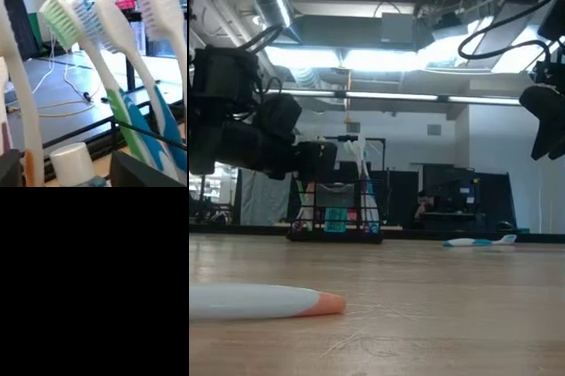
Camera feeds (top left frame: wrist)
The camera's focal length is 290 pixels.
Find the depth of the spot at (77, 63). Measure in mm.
4633 millimetres.

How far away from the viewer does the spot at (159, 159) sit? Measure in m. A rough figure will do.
0.19 metres.

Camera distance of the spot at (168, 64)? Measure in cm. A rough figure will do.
384 centimetres.

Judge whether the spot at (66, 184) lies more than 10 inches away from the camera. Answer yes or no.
No.

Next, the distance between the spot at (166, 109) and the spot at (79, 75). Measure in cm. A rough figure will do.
380 centimetres.

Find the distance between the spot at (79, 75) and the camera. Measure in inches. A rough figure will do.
156 inches.

